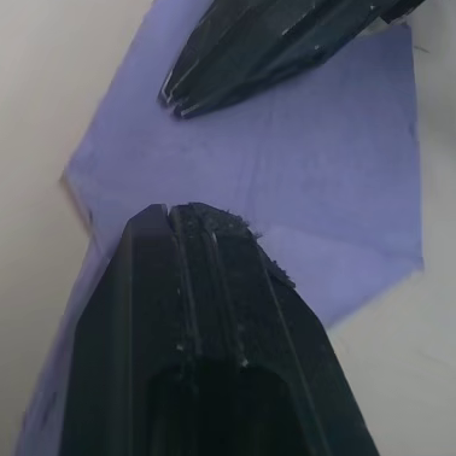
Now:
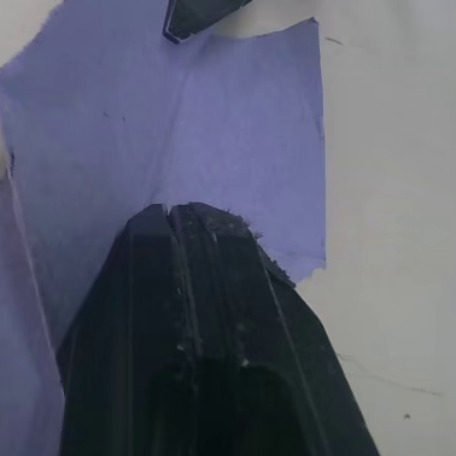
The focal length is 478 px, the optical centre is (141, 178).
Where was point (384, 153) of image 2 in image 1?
out of view
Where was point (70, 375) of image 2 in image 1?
on the gripper
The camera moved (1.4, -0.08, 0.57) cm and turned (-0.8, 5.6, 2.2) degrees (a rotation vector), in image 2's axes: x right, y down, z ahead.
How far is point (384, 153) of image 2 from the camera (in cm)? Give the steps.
Same point in image 1: out of view, so can't triangulate
Depth ≈ 13.0 cm
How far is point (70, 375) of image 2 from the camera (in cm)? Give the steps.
Same point in image 1: it moves with the camera, so can't triangulate
Depth ≈ 6.2 cm
